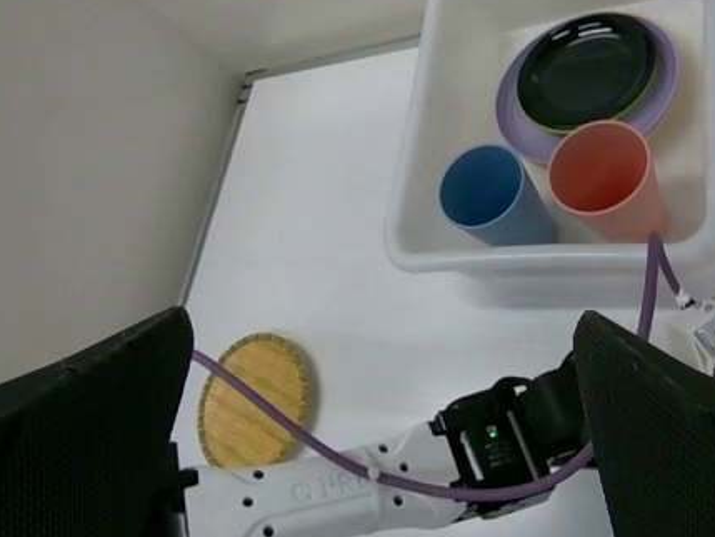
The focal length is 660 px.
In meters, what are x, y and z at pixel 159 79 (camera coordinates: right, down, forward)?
(-0.304, -0.292, 1.017)

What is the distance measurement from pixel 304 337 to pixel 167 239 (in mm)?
332

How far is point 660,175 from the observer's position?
627 mm

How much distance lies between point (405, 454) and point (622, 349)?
0.348 metres

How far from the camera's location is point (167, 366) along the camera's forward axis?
137 millimetres

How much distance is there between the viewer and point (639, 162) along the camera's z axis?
1.783ft

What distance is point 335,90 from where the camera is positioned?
0.957m

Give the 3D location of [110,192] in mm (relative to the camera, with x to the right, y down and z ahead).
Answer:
(-352, -110, 959)

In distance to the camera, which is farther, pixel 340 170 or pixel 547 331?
pixel 340 170

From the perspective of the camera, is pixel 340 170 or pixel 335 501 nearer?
pixel 335 501

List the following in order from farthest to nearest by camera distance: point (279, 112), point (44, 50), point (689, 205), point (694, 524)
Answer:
1. point (279, 112)
2. point (44, 50)
3. point (689, 205)
4. point (694, 524)

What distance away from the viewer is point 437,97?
69.9cm

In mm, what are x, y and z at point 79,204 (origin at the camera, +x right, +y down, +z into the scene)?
(-382, -89, 924)

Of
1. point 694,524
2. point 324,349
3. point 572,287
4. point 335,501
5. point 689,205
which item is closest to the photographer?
point 694,524

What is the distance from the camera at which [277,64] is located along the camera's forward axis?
1.070 meters

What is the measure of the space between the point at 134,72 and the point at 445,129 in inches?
20.88

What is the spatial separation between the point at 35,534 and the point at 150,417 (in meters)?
0.038

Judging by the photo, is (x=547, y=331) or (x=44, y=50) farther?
(x=44, y=50)

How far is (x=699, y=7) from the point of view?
659mm

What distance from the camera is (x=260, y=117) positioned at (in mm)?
1041

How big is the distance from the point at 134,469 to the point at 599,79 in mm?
663

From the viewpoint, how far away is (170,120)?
1.035m

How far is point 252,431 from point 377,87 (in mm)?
486
